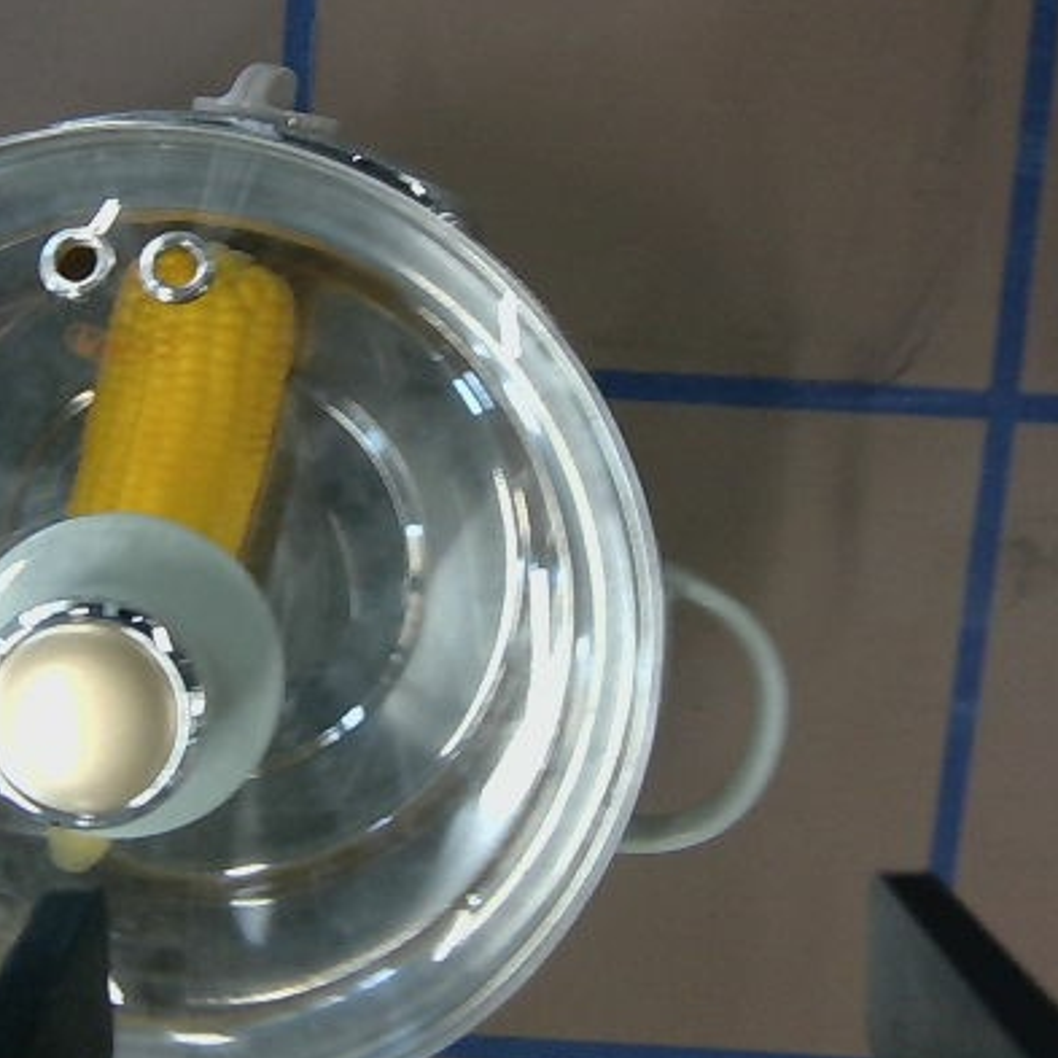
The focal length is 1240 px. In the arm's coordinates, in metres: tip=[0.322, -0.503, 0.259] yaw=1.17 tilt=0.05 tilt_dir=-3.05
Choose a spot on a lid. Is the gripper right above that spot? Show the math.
Lid: pixel (370, 652)
Spot straight below the gripper: (446, 605)
Error right in the image ≈ -0.023 m
Error up in the image ≈ -0.016 m
Image right, in the arm's axes = (cos(yaw), sin(yaw)) = (cos(1.17), sin(1.17)) = (0.390, 0.921)
Image up, in the arm's axes = (-sin(yaw), cos(yaw)) = (-0.921, 0.390)
Move = error right × image right + error up × image up = -0.023 × (0.390, 0.921) + (-0.016) × (-0.921, 0.390) = (0.006, -0.027) m
New position = tip + move = (0.322, -0.503) + (0.006, -0.027) = (0.328, -0.530) m
Length of the move = √(0.006² + (-0.027)²) = 0.028 m
Lined up (within 0.02 m)? 0.028 ≥ 0.02, so no
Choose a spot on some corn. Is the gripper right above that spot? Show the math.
Corn: pixel (192, 378)
Spot straight below the gripper: (446, 605)
Error right in the image ≈ -0.066 m
Error up in the image ≈ 0.069 m
Image right, in the arm's axes = (cos(yaw), sin(yaw)) = (cos(1.17), sin(1.17)) = (0.390, 0.921)
Image up, in the arm's axes = (-sin(yaw), cos(yaw)) = (-0.921, 0.390)
Move = error right × image right + error up × image up = -0.066 × (0.390, 0.921) + 0.069 × (-0.921, 0.390) = (-0.089, -0.034) m
New position = tip + move = (0.322, -0.503) + (-0.089, -0.034) = (0.233, -0.537) m
Length of the move = √((-0.089)² + (-0.034)²) = 0.095 m
Lined up (within 0.02 m)? 0.095 ≥ 0.02, so no
